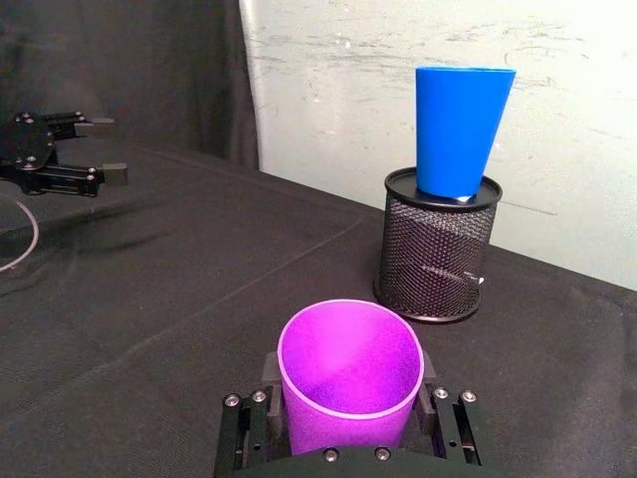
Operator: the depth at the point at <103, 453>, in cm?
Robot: 20.2 centimetres.
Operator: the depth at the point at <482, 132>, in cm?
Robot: 24.5 centimetres.
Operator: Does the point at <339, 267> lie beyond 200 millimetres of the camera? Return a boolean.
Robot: True
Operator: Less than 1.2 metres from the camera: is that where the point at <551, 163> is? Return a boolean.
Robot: True
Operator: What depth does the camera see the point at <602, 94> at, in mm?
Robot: 515 millimetres.
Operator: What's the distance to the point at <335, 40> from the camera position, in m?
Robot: 0.781 metres.
